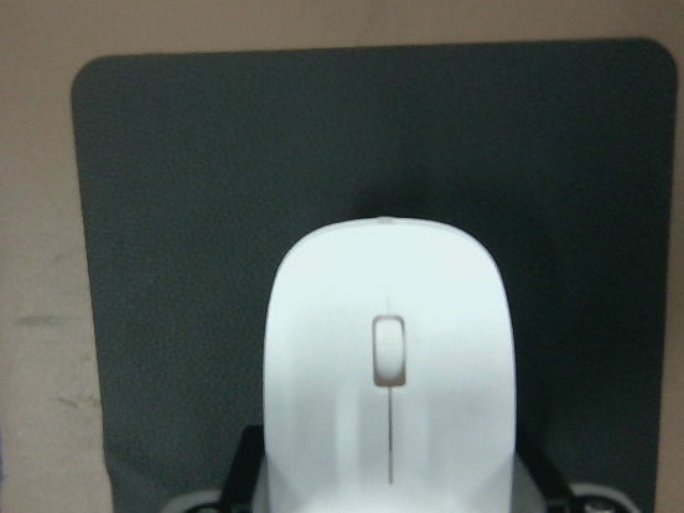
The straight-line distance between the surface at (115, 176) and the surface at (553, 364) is 13.8 cm.
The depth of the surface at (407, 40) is 15.7 cm.
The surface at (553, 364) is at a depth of 17.0 cm.
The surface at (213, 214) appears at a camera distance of 16.4 cm.
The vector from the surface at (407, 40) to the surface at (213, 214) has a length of 7.3 cm.
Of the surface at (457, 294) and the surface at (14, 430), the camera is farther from the surface at (14, 430).
